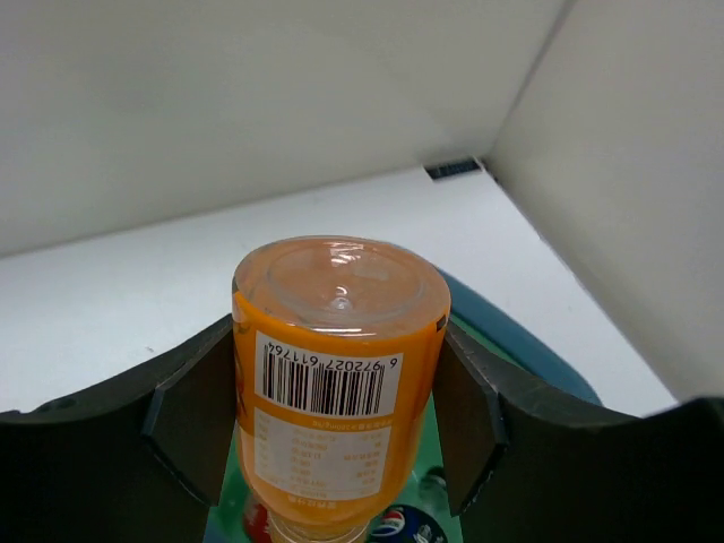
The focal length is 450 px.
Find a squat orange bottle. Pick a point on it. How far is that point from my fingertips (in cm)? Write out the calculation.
Where the fingertips would meet: at (337, 325), depth ≈ 14.9 cm
Squat orange bottle: at (341, 317), depth ≈ 11.0 cm
Forward = object depth - fingertip depth = 11.0 - 14.9 = -3.9 cm
Right of the fingertips ≈ 0.2 cm
Down from the fingertips ≈ -0.6 cm
Straight-line distance = √(forward² + right² + down²) = √((-3.9)² + 0.2² + (-0.6)²) = 4.0 cm
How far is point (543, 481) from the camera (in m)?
0.061
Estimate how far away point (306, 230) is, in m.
0.614
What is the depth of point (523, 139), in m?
0.750
